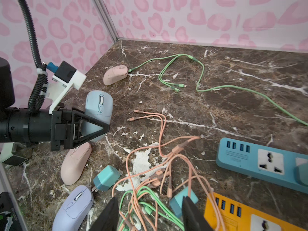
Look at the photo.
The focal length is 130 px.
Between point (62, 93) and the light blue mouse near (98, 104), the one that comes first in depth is point (62, 93).
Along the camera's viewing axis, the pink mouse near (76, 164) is 329 millimeters out.
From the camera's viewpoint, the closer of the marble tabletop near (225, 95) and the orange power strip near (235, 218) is the orange power strip.
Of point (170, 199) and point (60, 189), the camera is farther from point (60, 189).
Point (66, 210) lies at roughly 267 millimeters from the camera.
